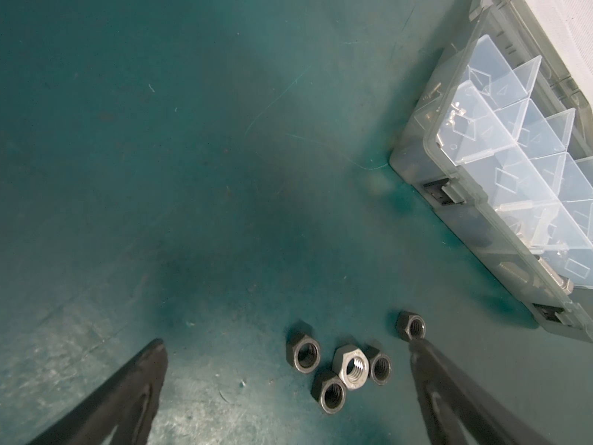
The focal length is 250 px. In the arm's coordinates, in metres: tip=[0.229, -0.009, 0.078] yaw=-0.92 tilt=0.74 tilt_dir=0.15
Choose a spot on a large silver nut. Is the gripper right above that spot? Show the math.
Large silver nut: pixel (349, 365)
Where the gripper would land: (239, 319)
Error right in the image ≈ 0.083 m
Error up in the image ≈ -0.037 m
Image right, in the arm's axes = (cos(yaw), sin(yaw)) = (cos(-0.92), sin(-0.92)) = (0.606, -0.796)
Image up, in the arm's axes = (-sin(yaw), cos(yaw)) = (0.796, 0.606)
Move = error right × image right + error up × image up = 0.083 × (0.606, -0.796) + (-0.037) × (0.796, 0.606) = (0.021, -0.088) m
Goal = tip + move = (0.229, -0.009) + (0.021, -0.088) = (0.250, -0.097) m
Distance to move = √(0.021² + (-0.088)²) = 0.090 m
Lined up (within 0.02 m)? 0.090 ≥ 0.02, so no
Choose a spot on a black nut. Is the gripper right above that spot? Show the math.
Black nut: pixel (378, 360)
Where the gripper would land: (239, 319)
Error right in the image ≈ 0.107 m
Error up in the image ≈ -0.036 m
Image right, in the arm's axes = (cos(yaw), sin(yaw)) = (cos(-0.92), sin(-0.92)) = (0.606, -0.796)
Image up, in the arm's axes = (-sin(yaw), cos(yaw)) = (0.796, 0.606)
Move = error right × image right + error up × image up = 0.107 × (0.606, -0.796) + (-0.036) × (0.796, 0.606) = (0.036, -0.107) m
Goal = tip + move = (0.229, -0.009) + (0.036, -0.107) = (0.265, -0.116) m
Distance to move = √(0.036² + (-0.107)²) = 0.113 m
Lined up (within 0.02 m)? 0.113 ≥ 0.02, so no
